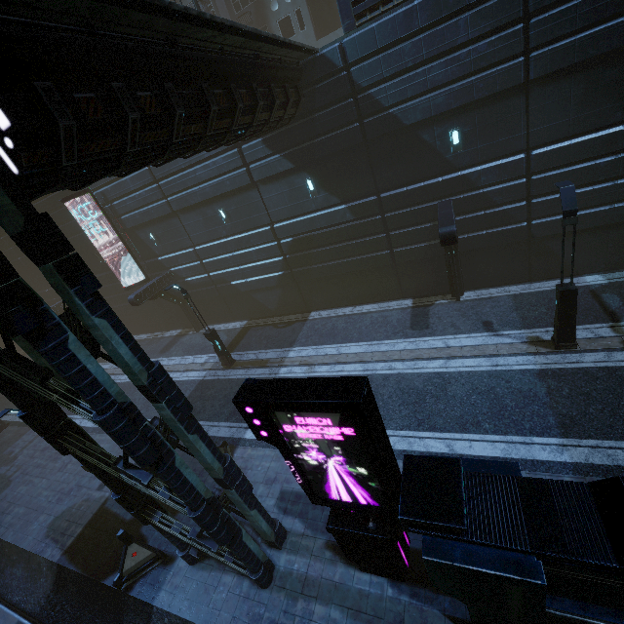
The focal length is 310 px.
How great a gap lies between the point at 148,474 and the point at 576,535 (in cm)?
747

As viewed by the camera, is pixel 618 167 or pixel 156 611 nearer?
pixel 156 611

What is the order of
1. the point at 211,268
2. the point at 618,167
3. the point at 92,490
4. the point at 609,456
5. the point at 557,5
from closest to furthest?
the point at 609,456
the point at 557,5
the point at 618,167
the point at 92,490
the point at 211,268

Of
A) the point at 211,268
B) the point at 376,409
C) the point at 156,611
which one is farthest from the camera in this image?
the point at 211,268

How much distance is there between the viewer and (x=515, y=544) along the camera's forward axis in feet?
14.7

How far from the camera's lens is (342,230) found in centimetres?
1625

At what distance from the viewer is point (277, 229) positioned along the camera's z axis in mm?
17375

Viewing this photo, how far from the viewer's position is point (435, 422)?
1050 centimetres

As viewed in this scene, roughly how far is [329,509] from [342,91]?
15.4 metres

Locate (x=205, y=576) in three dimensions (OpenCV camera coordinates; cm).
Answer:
(-305, 756, 891)

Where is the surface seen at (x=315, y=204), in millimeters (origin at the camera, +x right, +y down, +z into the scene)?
(176, -5568, 16125)

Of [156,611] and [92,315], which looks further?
[156,611]

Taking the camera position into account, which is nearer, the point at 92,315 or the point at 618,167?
the point at 92,315

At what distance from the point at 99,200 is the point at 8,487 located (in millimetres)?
16627

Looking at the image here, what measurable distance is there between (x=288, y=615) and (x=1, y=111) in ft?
36.3

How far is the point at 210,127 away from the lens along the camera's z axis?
7.96 m

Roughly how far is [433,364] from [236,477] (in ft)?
28.7

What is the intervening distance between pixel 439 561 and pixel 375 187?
1411cm

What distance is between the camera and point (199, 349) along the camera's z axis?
69.2 feet

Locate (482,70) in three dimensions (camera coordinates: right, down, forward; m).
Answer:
(6.22, -8.82, 11.40)

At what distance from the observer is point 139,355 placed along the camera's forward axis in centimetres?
571

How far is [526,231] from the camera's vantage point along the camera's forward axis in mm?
13711

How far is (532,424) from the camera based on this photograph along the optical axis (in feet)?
30.7
